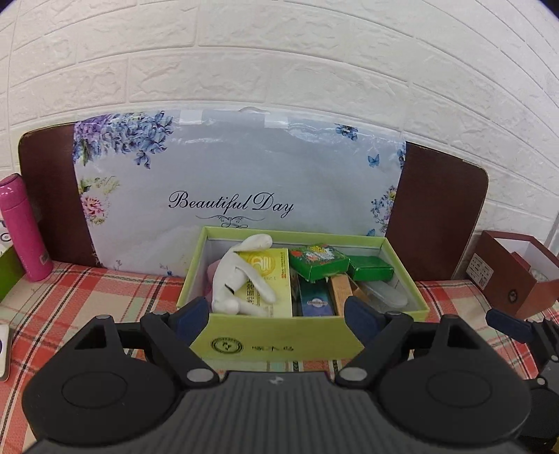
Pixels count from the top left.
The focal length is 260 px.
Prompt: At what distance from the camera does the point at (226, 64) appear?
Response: 274 millimetres.

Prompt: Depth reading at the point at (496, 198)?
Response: 394 millimetres.

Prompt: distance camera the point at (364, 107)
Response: 311 millimetres.

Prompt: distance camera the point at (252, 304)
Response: 257 millimetres.

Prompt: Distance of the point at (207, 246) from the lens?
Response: 362 millimetres.

